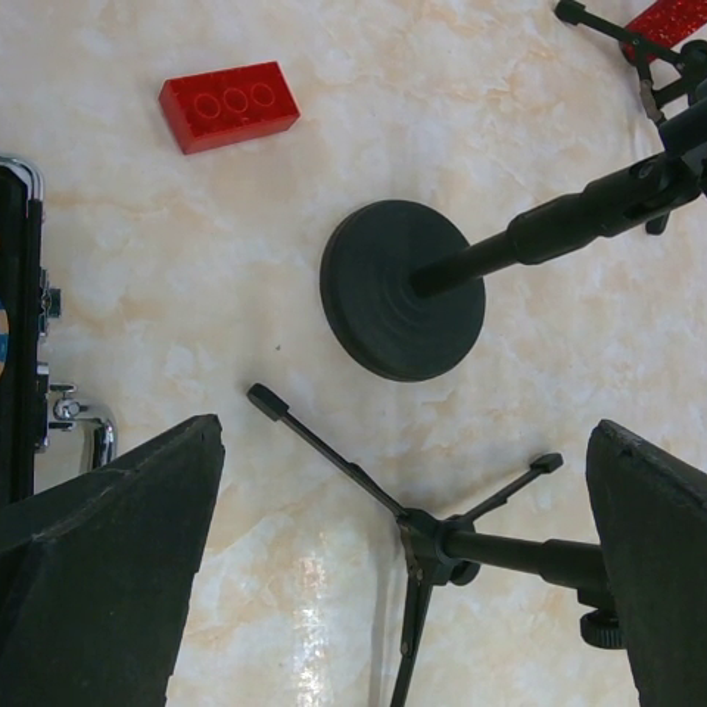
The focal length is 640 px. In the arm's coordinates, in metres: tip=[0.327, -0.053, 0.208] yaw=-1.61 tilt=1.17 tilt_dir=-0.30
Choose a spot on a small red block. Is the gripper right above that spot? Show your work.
Small red block: at (229, 106)
Spot straight below the gripper: (194, 469)
Gap right in the image ≈ -0.002 m
Gap up in the image ≈ 0.183 m
Image right, in the arm's axes = (cos(yaw), sin(yaw)) = (cos(-1.61), sin(-1.61)) = (-0.039, -0.999)
Image up, in the arm's axes = (-sin(yaw), cos(yaw)) = (0.999, -0.039)
Move = gap right × image right + gap up × image up = -0.002 × (-0.039, -0.999) + 0.183 × (0.999, -0.039) = (0.183, -0.005) m
New position = tip + move = (0.327, -0.053) + (0.183, -0.005) = (0.510, -0.058) m
Length of the move = √(0.183² + (-0.005)²) = 0.183 m
Lined up (within 0.02 m)? 0.183 ≥ 0.02, so no
